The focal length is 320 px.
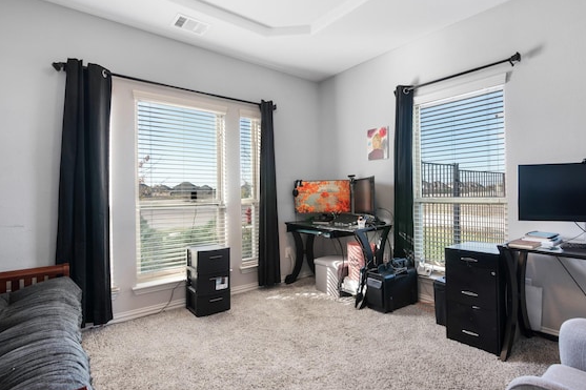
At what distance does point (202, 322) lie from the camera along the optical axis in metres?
2.91

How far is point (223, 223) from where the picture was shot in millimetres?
3649

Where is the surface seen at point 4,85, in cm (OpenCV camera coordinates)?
(-214, -82, 251)

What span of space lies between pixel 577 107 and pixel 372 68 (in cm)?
205

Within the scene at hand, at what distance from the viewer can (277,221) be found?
153 inches

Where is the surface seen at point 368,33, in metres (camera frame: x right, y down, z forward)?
(0.75, -1.59, 3.10)

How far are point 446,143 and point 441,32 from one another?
108 centimetres

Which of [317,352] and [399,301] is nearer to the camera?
[317,352]

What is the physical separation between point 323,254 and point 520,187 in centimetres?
262

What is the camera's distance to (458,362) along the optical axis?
208cm

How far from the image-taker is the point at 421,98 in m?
3.20

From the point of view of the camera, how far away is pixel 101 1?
2.65 meters

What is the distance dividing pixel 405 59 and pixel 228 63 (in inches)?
76.3

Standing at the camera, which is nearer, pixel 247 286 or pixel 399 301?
pixel 399 301

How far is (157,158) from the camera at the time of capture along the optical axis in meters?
3.22

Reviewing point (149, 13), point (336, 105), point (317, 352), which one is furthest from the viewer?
point (336, 105)

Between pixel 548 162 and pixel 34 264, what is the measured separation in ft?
13.2

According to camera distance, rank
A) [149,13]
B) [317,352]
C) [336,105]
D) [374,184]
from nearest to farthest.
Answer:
[317,352] → [149,13] → [374,184] → [336,105]

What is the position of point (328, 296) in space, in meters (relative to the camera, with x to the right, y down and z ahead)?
(0.39, 1.09, 3.46)

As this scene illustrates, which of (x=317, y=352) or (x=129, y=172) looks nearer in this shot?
(x=317, y=352)

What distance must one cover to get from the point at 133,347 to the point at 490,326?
2560 mm

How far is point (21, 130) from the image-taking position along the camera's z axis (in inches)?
101

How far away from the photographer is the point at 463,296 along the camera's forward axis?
7.53 ft
